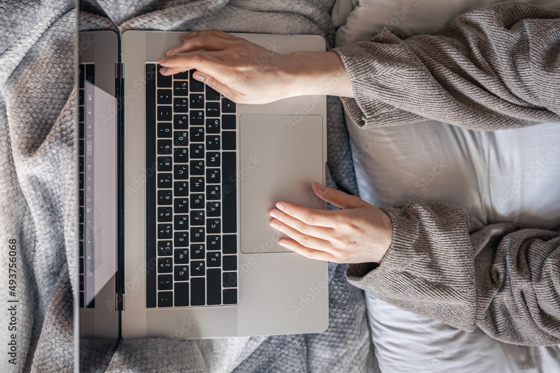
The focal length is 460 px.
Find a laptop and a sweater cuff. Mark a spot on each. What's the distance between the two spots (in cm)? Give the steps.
Laptop: at (192, 198), depth ≈ 52.1 cm
Sweater cuff: at (392, 255), depth ≈ 54.6 cm
Offset in the image plane ≈ 24.3 cm
Depth offset = 54.6 − 52.1 = 2.5 cm
Distance = √(offset in the image plane² + depth offset²) = √(24.3² + 2.5²) = 24.4 cm
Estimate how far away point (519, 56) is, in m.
0.532
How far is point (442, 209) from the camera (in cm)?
57.8
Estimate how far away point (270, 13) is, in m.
0.586
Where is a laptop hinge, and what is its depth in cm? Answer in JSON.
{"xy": [119, 185], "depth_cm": 50.7}
